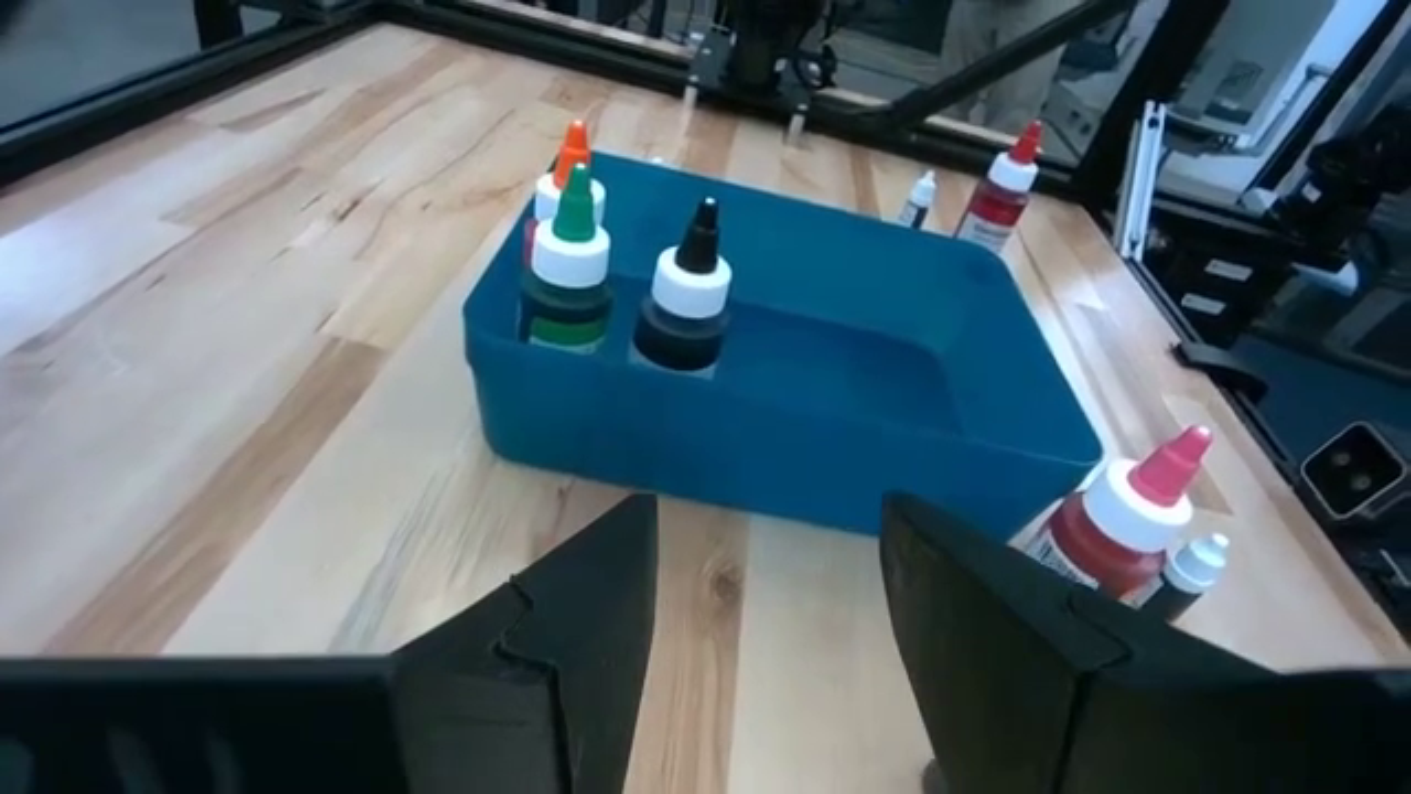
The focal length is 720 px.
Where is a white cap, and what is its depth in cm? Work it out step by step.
Pixel: (688, 294)
Edges: (653, 278), (726, 292)
Size in pixels = sqrt((726 - 653)^2 + (292 - 278)^2) = 74 px
Physical size: about 2.6 cm
Depth = focal length * physical size / size in pixels = 720 * 2.6 / 74 = 25.3 cm
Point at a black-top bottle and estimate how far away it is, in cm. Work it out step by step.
Pixel: (677, 338)
Edges: (669, 367), (718, 209)
Size in pixels = sqrt((718 - 669)^2 + (367 - 209)^2) = 165 px
Physical size: about 5.9 cm
Depth = focal length * physical size / size in pixels = 720 * 5.9 / 165 = 25.7 cm
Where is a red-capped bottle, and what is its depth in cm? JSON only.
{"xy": [1114, 526], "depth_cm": 21.9}
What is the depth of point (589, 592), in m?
0.073
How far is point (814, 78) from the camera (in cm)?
71.7
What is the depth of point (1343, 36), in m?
2.637
